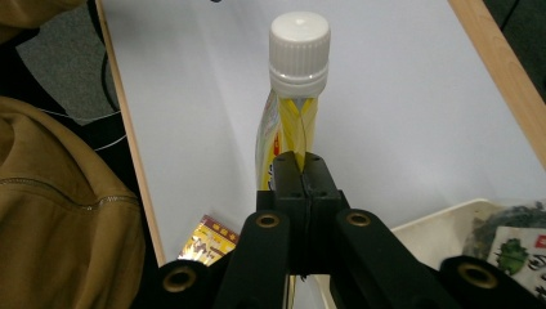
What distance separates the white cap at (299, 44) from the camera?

8.4 cm.

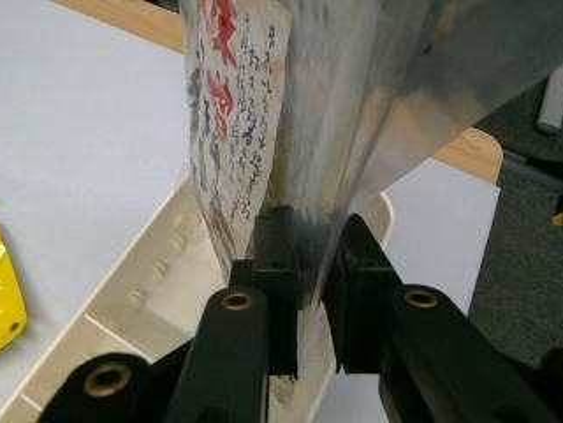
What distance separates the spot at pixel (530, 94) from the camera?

140.2 cm.

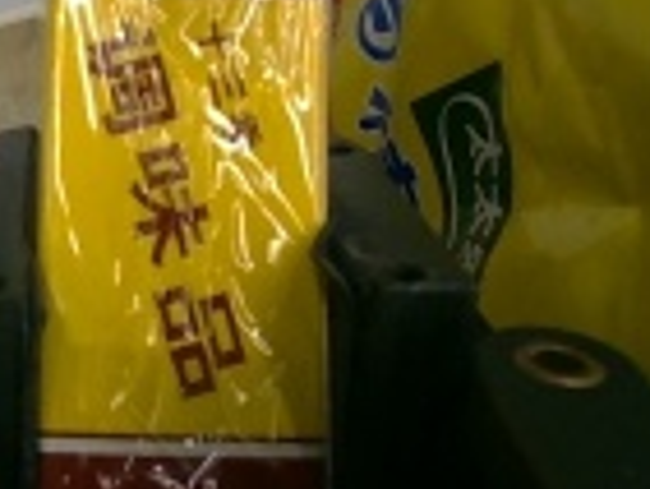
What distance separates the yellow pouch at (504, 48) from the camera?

12.7 cm.

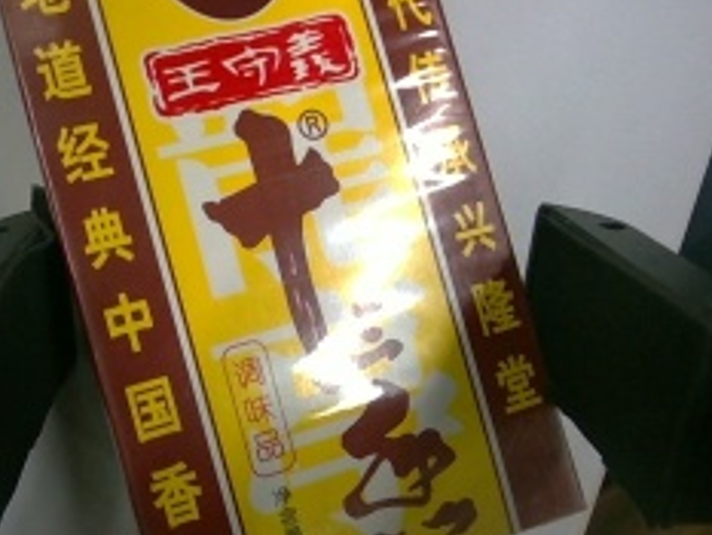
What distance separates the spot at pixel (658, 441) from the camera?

7.4 cm.

